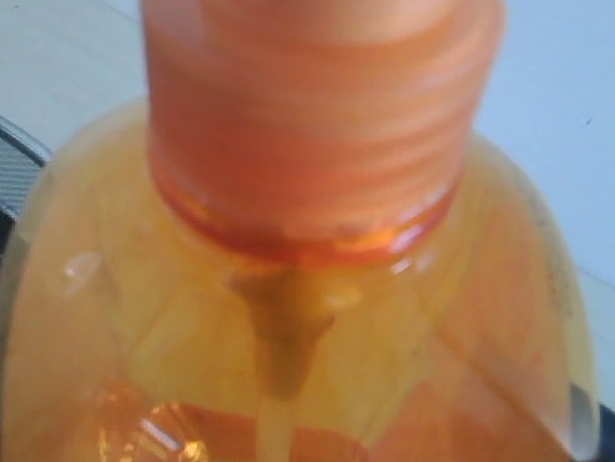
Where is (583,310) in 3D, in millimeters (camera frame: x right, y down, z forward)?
(182, 52, 419)

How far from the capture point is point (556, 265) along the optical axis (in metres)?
0.430

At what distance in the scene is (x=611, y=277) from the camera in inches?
17.53

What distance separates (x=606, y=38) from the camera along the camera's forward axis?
33.6 centimetres

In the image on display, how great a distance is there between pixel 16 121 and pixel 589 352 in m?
0.364

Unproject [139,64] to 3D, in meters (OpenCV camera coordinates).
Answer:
(-0.111, -0.110, 0.399)

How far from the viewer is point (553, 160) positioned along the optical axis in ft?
1.302

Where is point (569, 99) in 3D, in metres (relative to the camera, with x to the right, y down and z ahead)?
(0.154, -0.078, 0.366)

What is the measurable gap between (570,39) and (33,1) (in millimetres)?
334

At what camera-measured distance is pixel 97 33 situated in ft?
1.321

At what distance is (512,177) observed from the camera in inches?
16.29

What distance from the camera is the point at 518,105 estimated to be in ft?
1.242

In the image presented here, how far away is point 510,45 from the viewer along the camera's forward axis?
35.5 centimetres

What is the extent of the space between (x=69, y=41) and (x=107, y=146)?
95 millimetres

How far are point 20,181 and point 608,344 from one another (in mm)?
362

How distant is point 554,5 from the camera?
1.093ft
